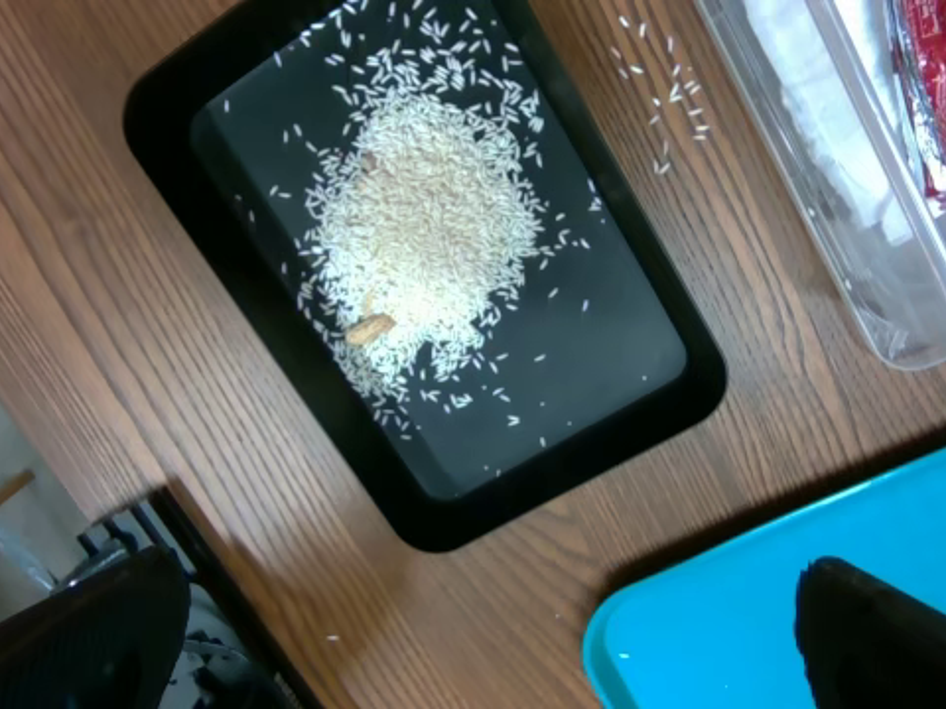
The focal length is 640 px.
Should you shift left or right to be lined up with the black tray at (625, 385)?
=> right
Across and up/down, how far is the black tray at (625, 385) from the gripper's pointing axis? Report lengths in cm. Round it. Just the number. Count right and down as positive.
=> 7, 9
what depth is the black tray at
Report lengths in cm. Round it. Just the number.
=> 35
